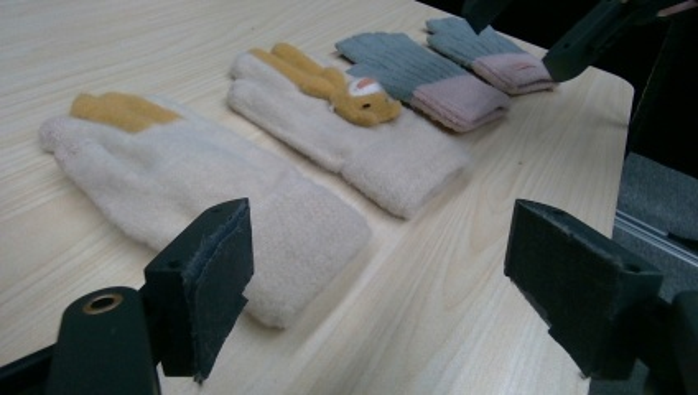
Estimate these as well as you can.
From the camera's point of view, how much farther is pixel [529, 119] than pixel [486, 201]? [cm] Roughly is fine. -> 8 centimeters
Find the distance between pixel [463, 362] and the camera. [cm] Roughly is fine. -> 16 centimeters
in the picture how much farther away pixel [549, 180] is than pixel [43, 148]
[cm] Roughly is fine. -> 5 centimeters
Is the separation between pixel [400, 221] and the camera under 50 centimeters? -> yes
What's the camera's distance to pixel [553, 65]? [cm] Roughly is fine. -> 19 centimeters
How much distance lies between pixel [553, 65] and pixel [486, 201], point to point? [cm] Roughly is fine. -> 9 centimeters
